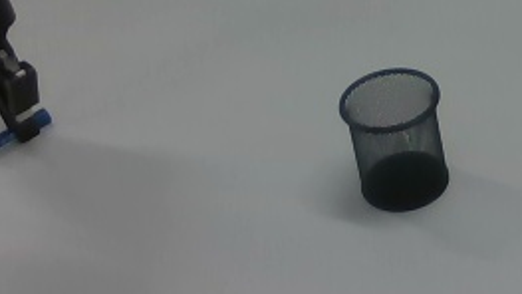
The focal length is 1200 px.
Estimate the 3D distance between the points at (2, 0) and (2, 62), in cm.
6.1
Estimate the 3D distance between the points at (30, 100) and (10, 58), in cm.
5.3
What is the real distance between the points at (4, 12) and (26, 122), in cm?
12.4
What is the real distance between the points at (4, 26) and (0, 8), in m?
0.018
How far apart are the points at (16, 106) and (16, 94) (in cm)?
1.9
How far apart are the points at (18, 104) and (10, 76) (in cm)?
4.0
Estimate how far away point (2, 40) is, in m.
1.184
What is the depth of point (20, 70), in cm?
118.0
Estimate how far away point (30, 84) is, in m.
1.195
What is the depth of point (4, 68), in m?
1.201
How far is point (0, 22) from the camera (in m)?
1.180
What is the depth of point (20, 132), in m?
1.245
